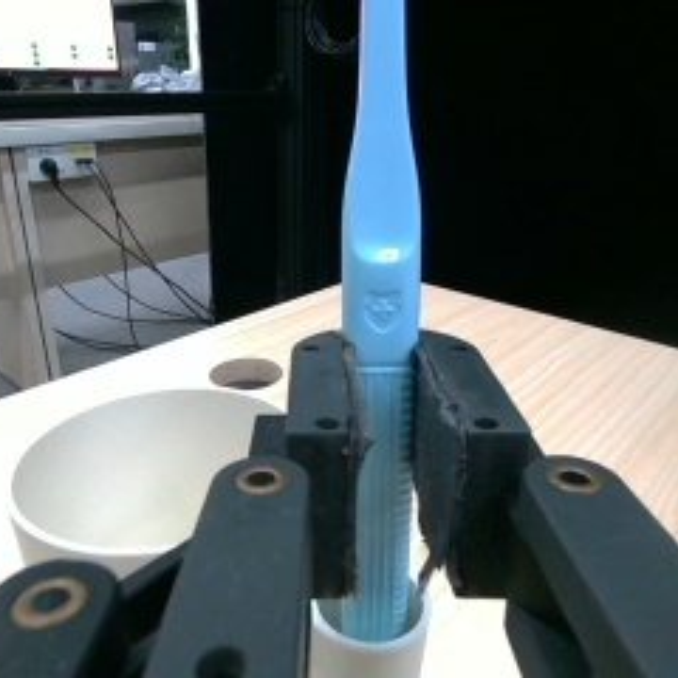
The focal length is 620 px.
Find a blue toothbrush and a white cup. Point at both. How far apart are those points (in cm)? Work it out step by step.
Blue toothbrush: pixel (382, 207), depth ≈ 9.5 cm
White cup: pixel (111, 478), depth ≈ 18.7 cm
Offset in the image plane ≈ 9.8 cm
Depth offset = 18.7 - 9.5 = 9.2 cm
Straight-line distance = sqrt(offset in the image plane^2 + depth offset^2) = sqrt(9.8^2 + 9.2^2) = 13.4 cm
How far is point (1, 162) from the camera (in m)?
1.363
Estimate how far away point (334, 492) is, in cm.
7.7
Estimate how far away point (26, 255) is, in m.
1.474
